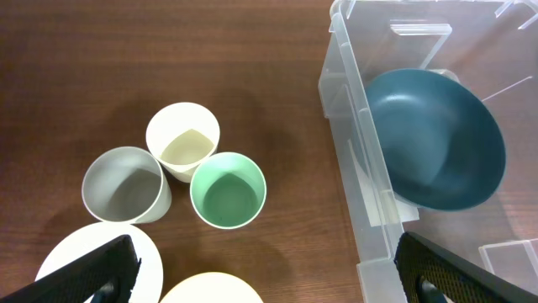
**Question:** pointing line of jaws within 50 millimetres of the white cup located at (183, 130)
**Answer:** no

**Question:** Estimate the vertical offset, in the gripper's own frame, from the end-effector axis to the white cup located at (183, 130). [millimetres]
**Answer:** You'd move 54 millimetres down.

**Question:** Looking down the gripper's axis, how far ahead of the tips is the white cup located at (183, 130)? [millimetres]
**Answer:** About 249 millimetres, forward only.

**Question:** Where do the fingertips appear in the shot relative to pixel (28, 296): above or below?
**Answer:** In the shot, the fingertips are above pixel (28, 296).

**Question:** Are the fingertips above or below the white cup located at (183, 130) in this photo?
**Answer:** The fingertips appear below the white cup located at (183, 130) in the photo.

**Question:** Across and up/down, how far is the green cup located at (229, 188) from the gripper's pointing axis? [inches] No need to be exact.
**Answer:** Shift 2 inches left and 5 inches down.

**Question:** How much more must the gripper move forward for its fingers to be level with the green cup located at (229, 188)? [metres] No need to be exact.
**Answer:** 0.23 metres from the fingertips.

